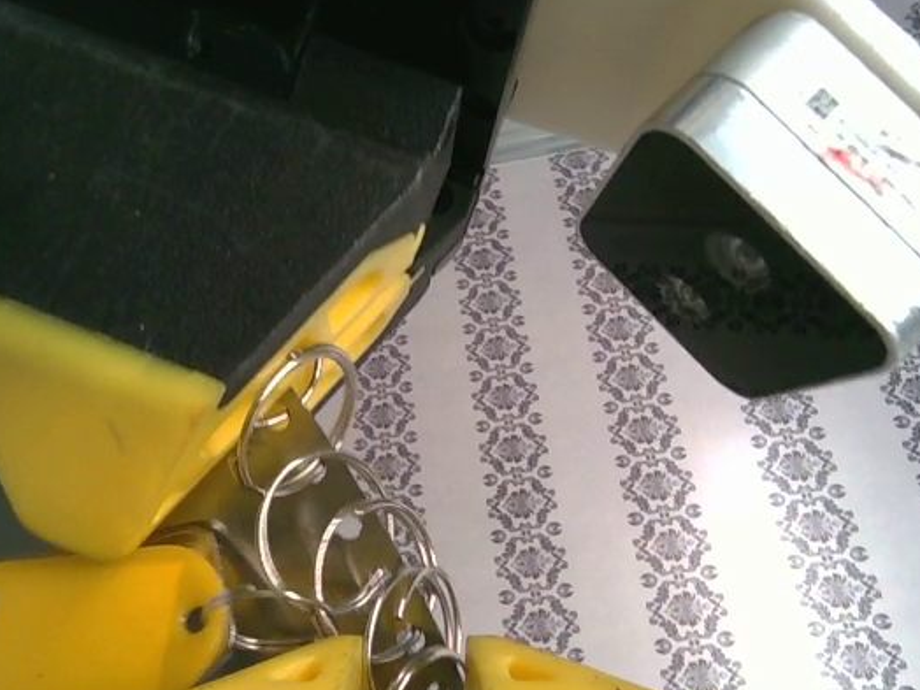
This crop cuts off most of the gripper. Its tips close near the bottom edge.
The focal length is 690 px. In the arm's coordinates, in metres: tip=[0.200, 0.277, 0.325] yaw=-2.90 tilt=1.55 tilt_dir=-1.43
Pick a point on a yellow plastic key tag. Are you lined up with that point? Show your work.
Yellow plastic key tag: pixel (62, 631)
Spot straight below the gripper: (417, 668)
Error right in the image ≈ -0.016 m
Error up in the image ≈ 0.000 m
Image right, in the arm's axes = (cos(yaw), sin(yaw)) = (cos(-2.90), sin(-2.90)) = (-0.971, -0.239)
Image up, in the arm's axes = (-sin(yaw), cos(yaw)) = (0.239, -0.971)
Move = error right × image right + error up × image up = -0.016 × (-0.971, -0.239) + 0.000 × (0.239, -0.971) = (0.016, 0.004) m
New position = tip + move = (0.200, 0.277) + (0.016, 0.004) = (0.216, 0.281) m
Length of the move = √(0.016² + 0.004²) = 0.016 m
Lined up (within 0.02 m)? 0.016 < 0.02, so yes
